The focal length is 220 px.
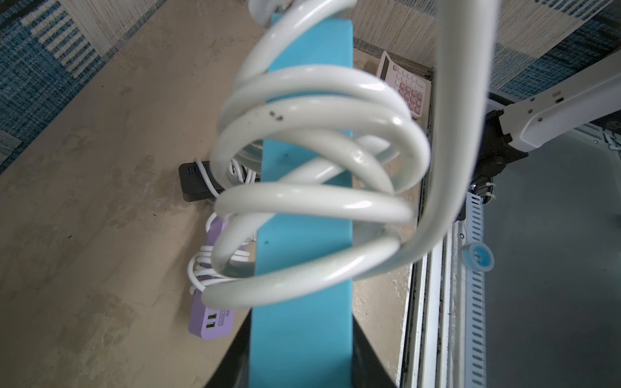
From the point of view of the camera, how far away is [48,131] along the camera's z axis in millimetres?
375

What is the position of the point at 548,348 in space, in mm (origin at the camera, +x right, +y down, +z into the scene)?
(443, 267, 388)

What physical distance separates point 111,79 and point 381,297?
2.083 feet

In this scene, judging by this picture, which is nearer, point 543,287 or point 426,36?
point 543,287

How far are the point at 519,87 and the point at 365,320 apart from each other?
711 mm

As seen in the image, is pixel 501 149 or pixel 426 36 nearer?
pixel 501 149

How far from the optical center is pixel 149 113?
0.41 metres

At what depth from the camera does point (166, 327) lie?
314 mm

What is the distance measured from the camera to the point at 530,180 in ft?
1.66

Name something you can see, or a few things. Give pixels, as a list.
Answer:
- blue power strip [304,319]

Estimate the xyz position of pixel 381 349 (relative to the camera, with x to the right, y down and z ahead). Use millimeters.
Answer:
(131, 244, 352)

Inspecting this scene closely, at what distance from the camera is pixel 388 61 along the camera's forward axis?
52.7cm

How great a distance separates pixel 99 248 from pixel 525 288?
75.2cm

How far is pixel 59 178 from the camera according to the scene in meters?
0.35

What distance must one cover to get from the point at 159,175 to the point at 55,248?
16.8cm

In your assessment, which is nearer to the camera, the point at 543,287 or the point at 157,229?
the point at 157,229

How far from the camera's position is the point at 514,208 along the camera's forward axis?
474mm

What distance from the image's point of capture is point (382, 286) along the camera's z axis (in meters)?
0.38
